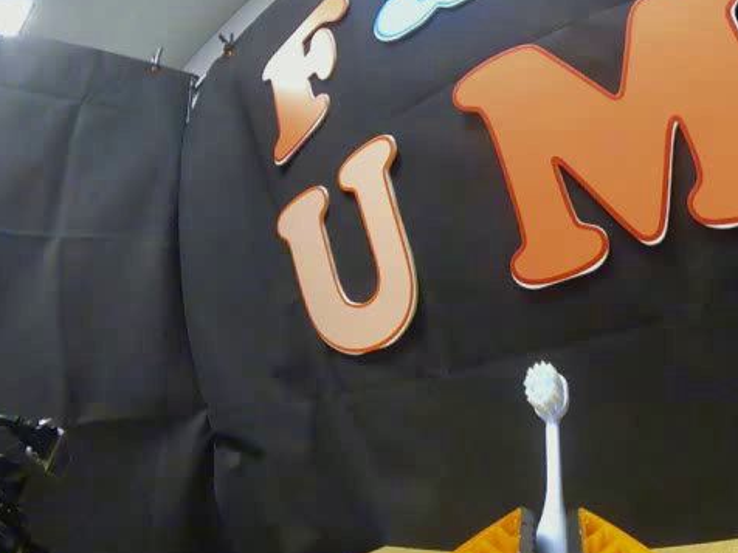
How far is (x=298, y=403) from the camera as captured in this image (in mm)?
842

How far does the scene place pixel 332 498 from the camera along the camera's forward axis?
80.0 cm

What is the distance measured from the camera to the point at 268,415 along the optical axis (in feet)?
2.81

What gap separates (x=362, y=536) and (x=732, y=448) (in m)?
0.64

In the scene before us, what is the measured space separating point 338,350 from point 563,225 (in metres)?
0.43

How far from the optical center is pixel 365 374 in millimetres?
756

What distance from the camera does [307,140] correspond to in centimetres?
83.2

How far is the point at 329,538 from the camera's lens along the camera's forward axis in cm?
78.3

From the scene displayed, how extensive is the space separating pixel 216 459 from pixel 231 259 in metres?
0.43

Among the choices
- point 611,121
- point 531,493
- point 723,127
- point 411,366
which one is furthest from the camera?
point 411,366

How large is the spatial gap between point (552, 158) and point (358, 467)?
0.62m

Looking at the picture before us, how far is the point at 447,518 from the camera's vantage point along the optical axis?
0.67 m

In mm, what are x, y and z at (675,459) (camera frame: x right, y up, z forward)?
(321, -232, 432)

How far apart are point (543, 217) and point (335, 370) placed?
1.474 feet

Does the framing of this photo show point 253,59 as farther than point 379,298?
Yes

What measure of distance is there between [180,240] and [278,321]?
1.162 ft

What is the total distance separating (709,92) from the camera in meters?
0.38

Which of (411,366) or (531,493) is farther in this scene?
(411,366)

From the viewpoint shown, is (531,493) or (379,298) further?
(379,298)

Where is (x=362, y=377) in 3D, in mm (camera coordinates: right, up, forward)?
(-16, -174, 762)

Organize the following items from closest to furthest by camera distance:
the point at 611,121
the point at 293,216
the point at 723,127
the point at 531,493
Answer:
the point at 723,127 → the point at 611,121 → the point at 531,493 → the point at 293,216

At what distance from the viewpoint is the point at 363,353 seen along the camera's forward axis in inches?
29.65

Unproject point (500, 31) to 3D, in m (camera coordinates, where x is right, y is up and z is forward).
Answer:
(0.139, 0.359, 0.554)
